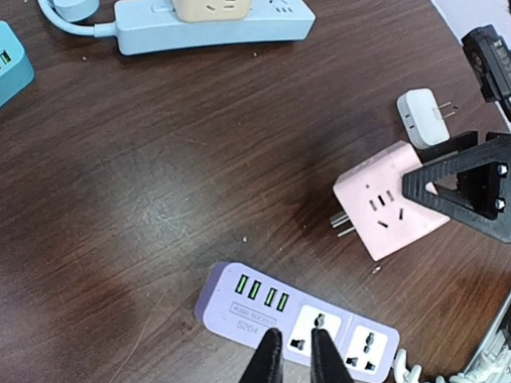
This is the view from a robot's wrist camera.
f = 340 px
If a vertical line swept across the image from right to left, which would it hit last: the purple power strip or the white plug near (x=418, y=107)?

The purple power strip

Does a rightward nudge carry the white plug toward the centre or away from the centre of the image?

Away from the centre

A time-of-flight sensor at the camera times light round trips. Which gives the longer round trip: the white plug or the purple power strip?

The white plug

